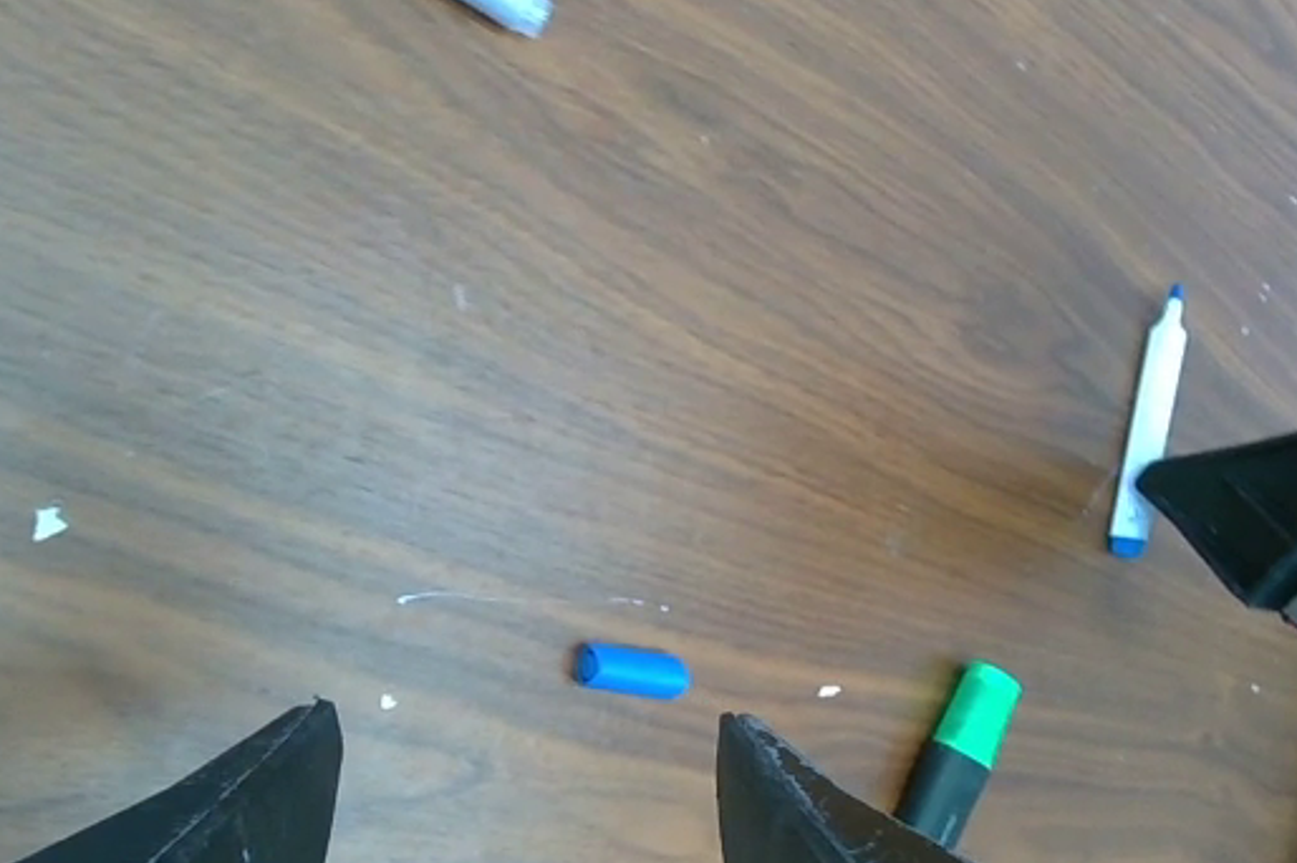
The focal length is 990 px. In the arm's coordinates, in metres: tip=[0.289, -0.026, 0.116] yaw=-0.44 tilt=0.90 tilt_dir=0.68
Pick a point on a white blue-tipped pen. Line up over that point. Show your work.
White blue-tipped pen: at (1164, 341)
Spot straight below the gripper: (329, 644)
Error right in the picture ~ 0.336 m
Error up in the picture ~ 0.101 m
Picture right, in the arm's axes = (cos(yaw), sin(yaw)) = (cos(-0.44), sin(-0.44)) = (0.905, -0.426)
Picture up, in the arm's axes = (-sin(yaw), cos(yaw)) = (0.426, 0.905)
Move = error right * picture right + error up * picture up = 0.336 * (0.905, -0.426) + 0.101 * (0.426, 0.905) = (0.347, -0.052) m
New position = tip + move = (0.289, -0.026) + (0.347, -0.052) = (0.636, -0.078) m
Distance to move = sqrt(0.347**2 + (-0.052)**2) = 0.351 m
Lined up before moving (within 0.02 m)? 0.351 >= 0.02, so no
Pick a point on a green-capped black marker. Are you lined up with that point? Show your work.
Green-capped black marker: at (952, 770)
Spot straight below the gripper: (329, 644)
Error right in the picture ~ 0.210 m
Error up in the picture ~ -0.057 m
Picture right, in the arm's axes = (cos(yaw), sin(yaw)) = (cos(-0.44), sin(-0.44)) = (0.905, -0.426)
Picture up, in the arm's axes = (-sin(yaw), cos(yaw)) = (0.426, 0.905)
Move = error right * picture right + error up * picture up = 0.210 * (0.905, -0.426) + (-0.057) * (0.426, 0.905) = (0.166, -0.141) m
New position = tip + move = (0.289, -0.026) + (0.166, -0.141) = (0.455, -0.167) m
Distance to move = sqrt(0.166**2 + (-0.141)**2) = 0.218 m
Lined up (within 0.02 m)? 0.218 >= 0.02, so no
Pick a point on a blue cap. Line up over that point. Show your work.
Blue cap: at (604, 669)
Spot straight below the gripper: (329, 644)
Error right in the picture ~ 0.072 m
Error up in the picture ~ -0.010 m
Picture right, in the arm's axes = (cos(yaw), sin(yaw)) = (cos(-0.44), sin(-0.44)) = (0.905, -0.426)
Picture up, in the arm's axes = (-sin(yaw), cos(yaw)) = (0.426, 0.905)
Move = error right * picture right + error up * picture up = 0.072 * (0.905, -0.426) + (-0.010) * (0.426, 0.905) = (0.061, -0.040) m
New position = tip + move = (0.289, -0.026) + (0.061, -0.040) = (0.350, -0.066) m
Distance to move = sqrt(0.061**2 + (-0.040)**2) = 0.073 m
Lined up before moving (within 0.02 m)? 0.073 >= 0.02, so no
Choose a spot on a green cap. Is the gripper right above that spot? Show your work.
Green cap: at (980, 710)
Spot straight below the gripper: (329, 644)
Error right in the picture ~ 0.223 m
Error up in the picture ~ -0.037 m
Picture right, in the arm's axes = (cos(yaw), sin(yaw)) = (cos(-0.44), sin(-0.44)) = (0.905, -0.426)
Picture up, in the arm's axes = (-sin(yaw), cos(yaw)) = (0.426, 0.905)
Move = error right * picture right + error up * picture up = 0.223 * (0.905, -0.426) + (-0.037) * (0.426, 0.905) = (0.186, -0.128) m
New position = tip + move = (0.289, -0.026) + (0.186, -0.128) = (0.475, -0.154) m
Distance to move = sqrt(0.186**2 + (-0.128)**2) = 0.226 m
Lined up (within 0.02 m)? 0.226 >= 0.02, so no
